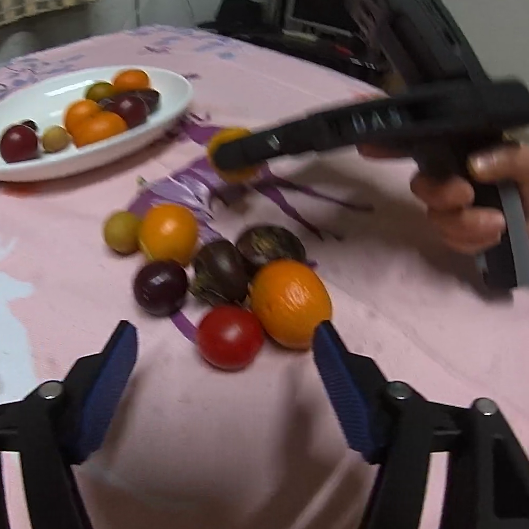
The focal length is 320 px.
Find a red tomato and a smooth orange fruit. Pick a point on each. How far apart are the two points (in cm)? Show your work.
Red tomato: pixel (229, 335), depth ≈ 13.7 cm
Smooth orange fruit: pixel (288, 297), depth ≈ 13.6 cm
Gap across the image ≈ 3.0 cm
Depth gap = 13.7 − 13.6 = 0.1 cm
Straight-line distance = √(gap across the image² + depth gap²) = √(3.0² + 0.1²) = 3.0 cm
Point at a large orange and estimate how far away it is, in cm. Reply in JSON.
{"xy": [101, 127], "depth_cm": 22.3}
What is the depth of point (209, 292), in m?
0.153
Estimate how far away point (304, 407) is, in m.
0.134
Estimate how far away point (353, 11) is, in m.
0.165
